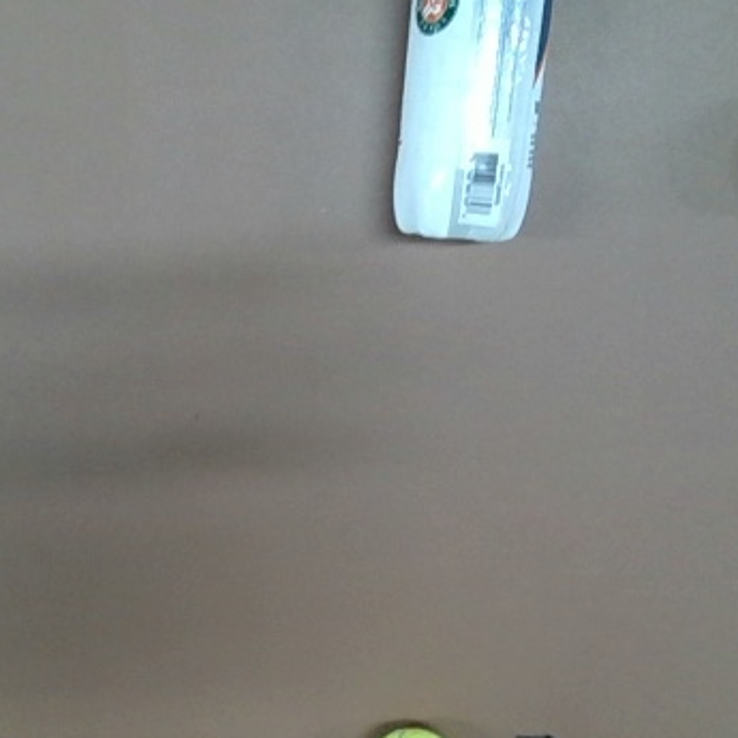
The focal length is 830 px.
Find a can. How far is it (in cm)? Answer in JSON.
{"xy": [475, 95], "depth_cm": 41.6}
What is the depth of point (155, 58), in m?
0.479
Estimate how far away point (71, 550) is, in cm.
58.4
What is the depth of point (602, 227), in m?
0.503
